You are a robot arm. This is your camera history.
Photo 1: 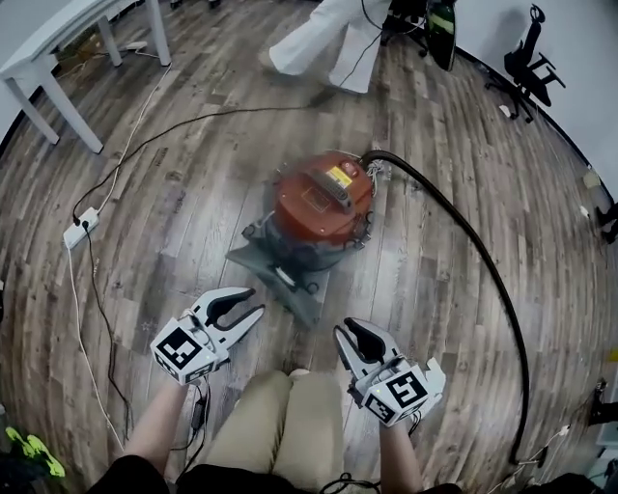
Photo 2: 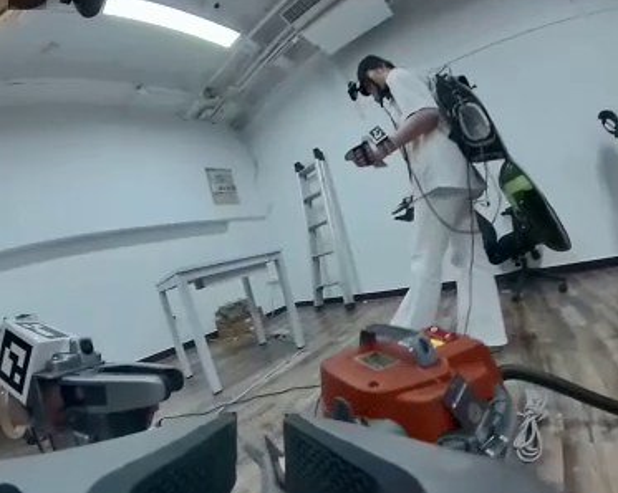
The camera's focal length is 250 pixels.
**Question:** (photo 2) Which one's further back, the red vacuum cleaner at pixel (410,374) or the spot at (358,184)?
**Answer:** the spot at (358,184)

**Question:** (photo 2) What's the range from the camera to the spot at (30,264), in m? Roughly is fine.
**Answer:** 1.5 meters

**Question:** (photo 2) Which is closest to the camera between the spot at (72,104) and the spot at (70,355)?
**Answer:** the spot at (70,355)

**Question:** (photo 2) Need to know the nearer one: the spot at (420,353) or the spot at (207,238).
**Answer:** the spot at (420,353)

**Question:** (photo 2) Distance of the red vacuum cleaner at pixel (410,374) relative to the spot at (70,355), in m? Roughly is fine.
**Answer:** 0.4 meters

